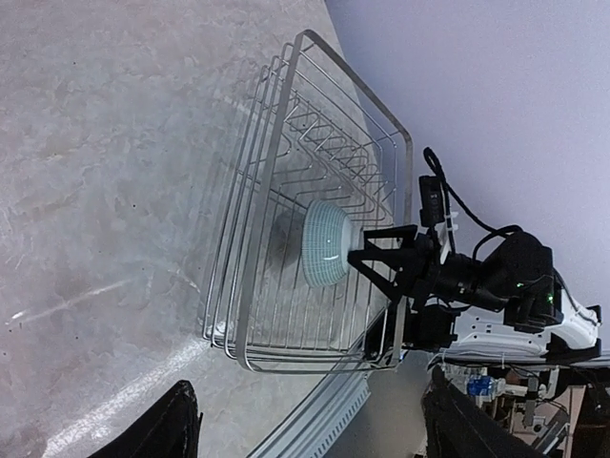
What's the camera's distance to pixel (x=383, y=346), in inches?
about 24.3 inches
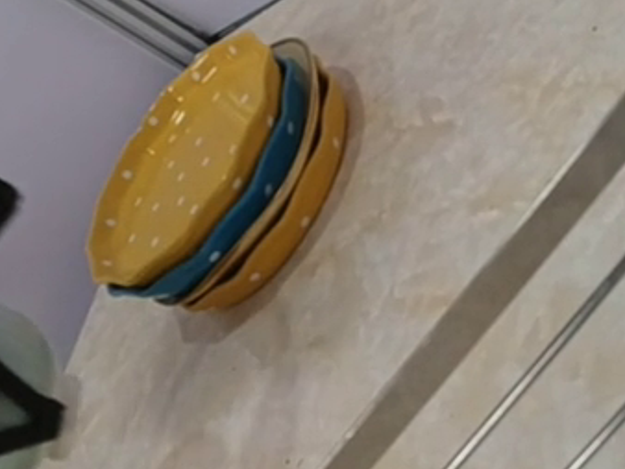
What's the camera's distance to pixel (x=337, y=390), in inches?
about 18.5 inches
